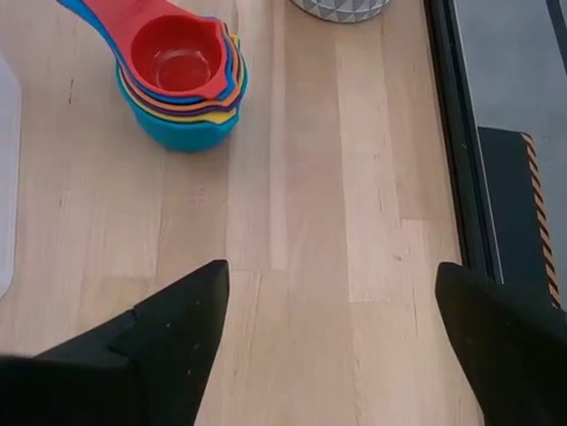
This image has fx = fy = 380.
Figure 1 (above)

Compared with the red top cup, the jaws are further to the right in the image.
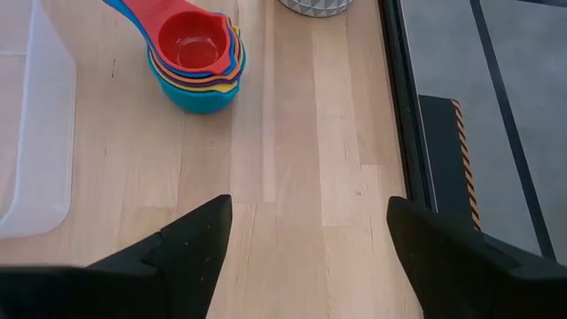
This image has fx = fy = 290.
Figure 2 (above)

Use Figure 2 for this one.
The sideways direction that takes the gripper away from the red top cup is right.
